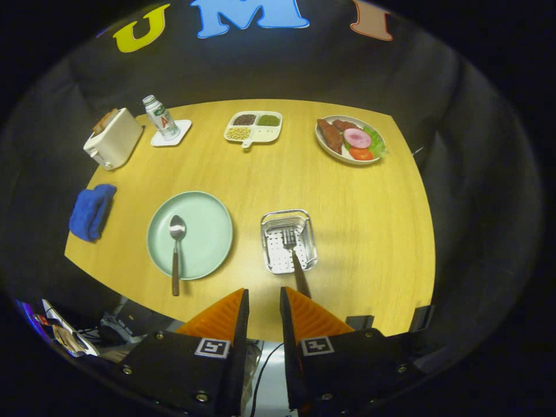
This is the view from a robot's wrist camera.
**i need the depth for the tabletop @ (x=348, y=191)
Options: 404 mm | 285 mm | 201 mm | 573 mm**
404 mm

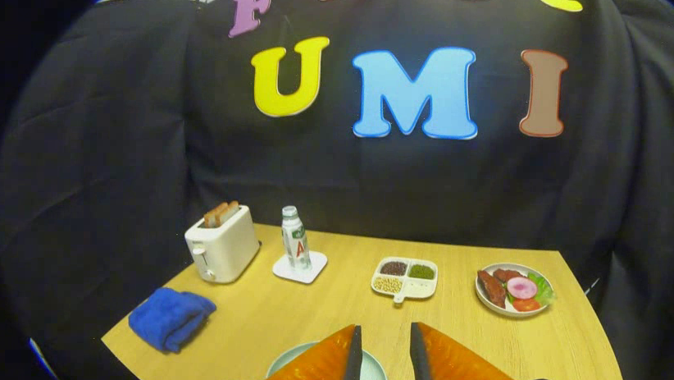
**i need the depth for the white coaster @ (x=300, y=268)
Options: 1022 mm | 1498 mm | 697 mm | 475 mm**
697 mm

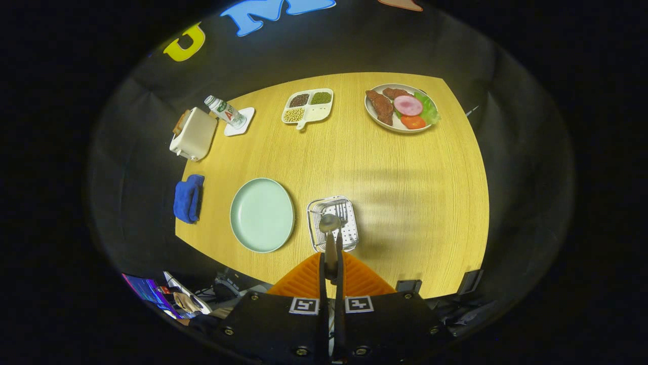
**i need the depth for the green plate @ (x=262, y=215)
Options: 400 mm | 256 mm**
400 mm

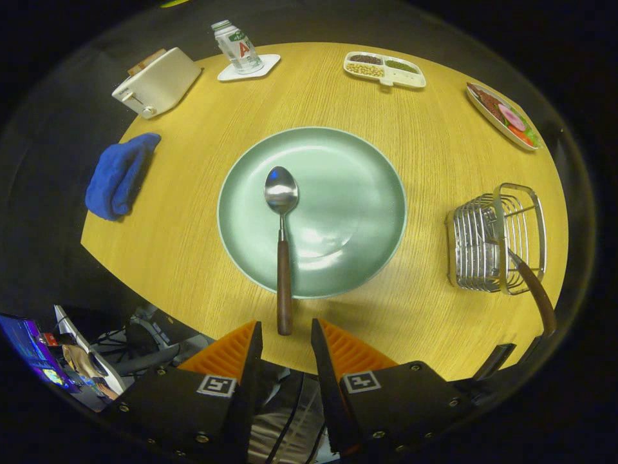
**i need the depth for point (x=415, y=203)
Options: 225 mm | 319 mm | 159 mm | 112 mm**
225 mm

